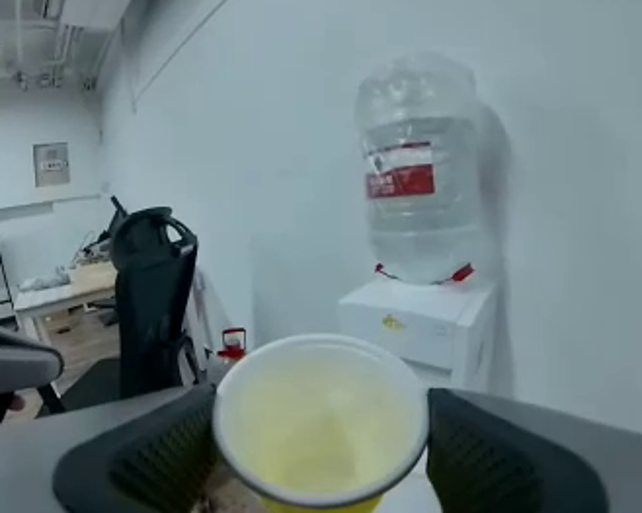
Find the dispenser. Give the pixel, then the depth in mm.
(441, 324), 493 mm
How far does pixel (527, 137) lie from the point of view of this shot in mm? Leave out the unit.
542
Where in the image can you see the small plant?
no small plant in view
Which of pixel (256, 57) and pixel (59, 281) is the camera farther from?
pixel (59, 281)
